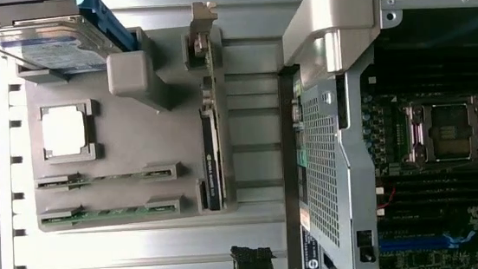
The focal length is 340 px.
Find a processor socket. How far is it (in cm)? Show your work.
Position in the image: (447, 127)
Edge pixels: (443, 100), (449, 160)
Apparent span = √((449 - 443)² + (160 - 100)²) = 60 px
Real span ≈ 6.6 cm
Distance from the camera = focal length × real span / apparent span = 340 × 6.6 / 60 = 37.4 cm
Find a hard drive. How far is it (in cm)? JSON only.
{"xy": [64, 30], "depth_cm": 24.4}
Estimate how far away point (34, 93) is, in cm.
37.0
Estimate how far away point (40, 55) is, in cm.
29.0
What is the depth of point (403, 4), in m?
0.220
